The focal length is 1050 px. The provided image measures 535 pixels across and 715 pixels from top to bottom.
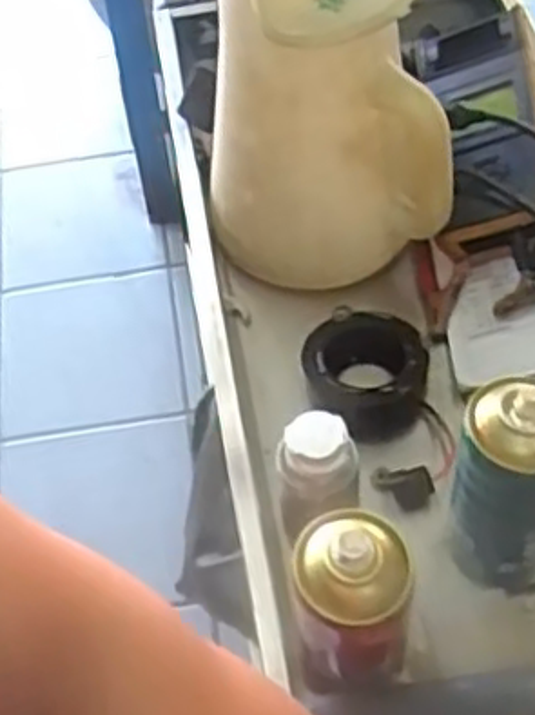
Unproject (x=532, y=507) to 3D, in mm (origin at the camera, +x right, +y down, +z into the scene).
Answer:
(153, 85, 636)

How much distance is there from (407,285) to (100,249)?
105.6 centimetres

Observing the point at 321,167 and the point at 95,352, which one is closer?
the point at 321,167

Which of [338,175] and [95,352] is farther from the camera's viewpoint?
[95,352]

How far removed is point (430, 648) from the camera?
690mm

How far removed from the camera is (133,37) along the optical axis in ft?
5.345

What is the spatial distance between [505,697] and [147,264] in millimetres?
1283

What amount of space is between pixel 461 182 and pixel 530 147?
5.9cm

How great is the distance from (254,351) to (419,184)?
0.186 meters

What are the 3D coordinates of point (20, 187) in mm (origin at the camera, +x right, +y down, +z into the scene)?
(-453, -311, 1895)

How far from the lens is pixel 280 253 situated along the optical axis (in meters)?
0.839

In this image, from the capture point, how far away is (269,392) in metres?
0.817

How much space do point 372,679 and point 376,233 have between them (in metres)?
0.332

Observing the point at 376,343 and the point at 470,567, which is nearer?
the point at 470,567

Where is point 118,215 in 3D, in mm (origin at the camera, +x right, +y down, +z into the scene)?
(-266, -255, 1863)

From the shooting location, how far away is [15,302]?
5.896ft

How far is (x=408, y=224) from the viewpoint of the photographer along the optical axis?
2.645ft

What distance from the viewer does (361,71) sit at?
71.0 centimetres

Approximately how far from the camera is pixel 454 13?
106.6 cm

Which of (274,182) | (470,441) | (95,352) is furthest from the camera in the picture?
(95,352)

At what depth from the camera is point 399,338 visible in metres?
0.816

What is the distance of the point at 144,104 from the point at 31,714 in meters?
1.502

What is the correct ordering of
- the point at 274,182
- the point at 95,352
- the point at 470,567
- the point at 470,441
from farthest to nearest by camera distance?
the point at 95,352, the point at 274,182, the point at 470,567, the point at 470,441
